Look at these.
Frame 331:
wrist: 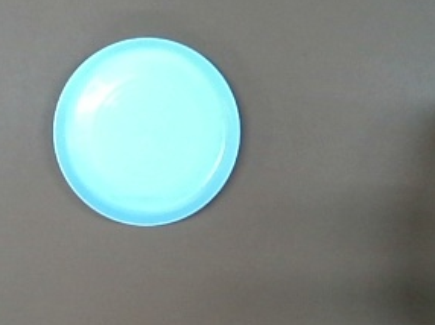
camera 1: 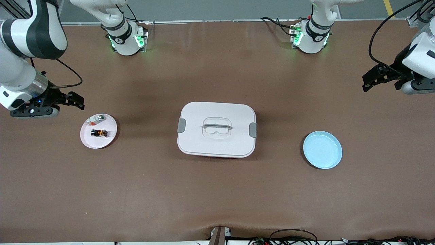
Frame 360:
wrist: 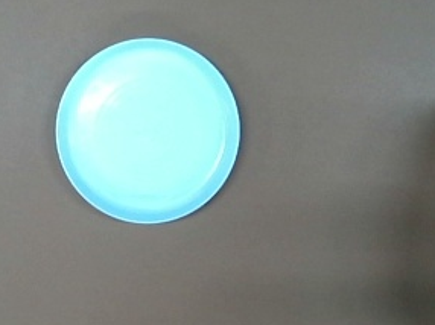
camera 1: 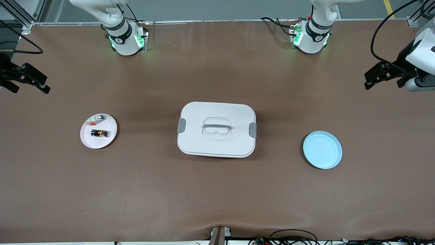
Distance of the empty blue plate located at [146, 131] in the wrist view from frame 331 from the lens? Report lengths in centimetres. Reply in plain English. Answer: 59.5 centimetres, roughly.
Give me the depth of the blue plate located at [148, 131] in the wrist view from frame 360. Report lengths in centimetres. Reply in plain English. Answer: Looks like 60.4 centimetres.
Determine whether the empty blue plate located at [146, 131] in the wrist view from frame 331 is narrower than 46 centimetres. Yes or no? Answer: yes
